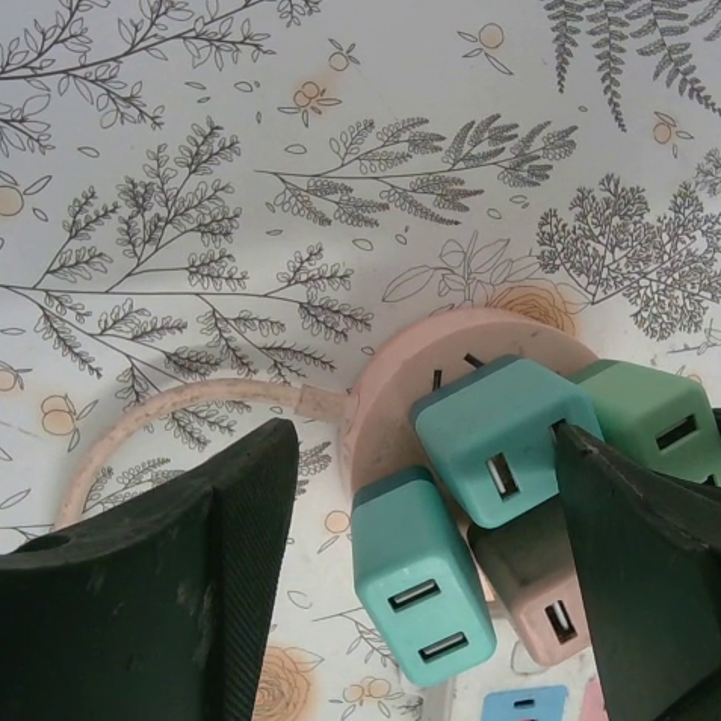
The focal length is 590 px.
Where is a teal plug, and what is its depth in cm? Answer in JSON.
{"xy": [416, 576], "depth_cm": 14.2}
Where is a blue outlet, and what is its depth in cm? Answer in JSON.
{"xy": [537, 699], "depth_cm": 22.1}
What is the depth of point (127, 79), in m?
0.176
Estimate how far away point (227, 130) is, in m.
0.185
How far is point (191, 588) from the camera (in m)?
0.085
